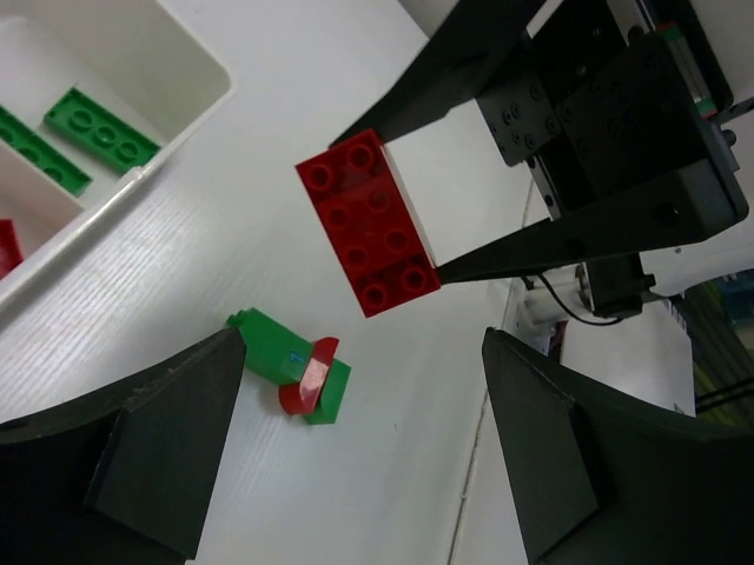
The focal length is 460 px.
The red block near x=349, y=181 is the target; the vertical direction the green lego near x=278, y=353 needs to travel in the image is up.
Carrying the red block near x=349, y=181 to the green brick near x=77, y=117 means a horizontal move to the left in the frame.
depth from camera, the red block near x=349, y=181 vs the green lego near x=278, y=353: closer
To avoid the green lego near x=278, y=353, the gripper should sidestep right.
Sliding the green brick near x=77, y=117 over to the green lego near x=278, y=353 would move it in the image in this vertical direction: down.
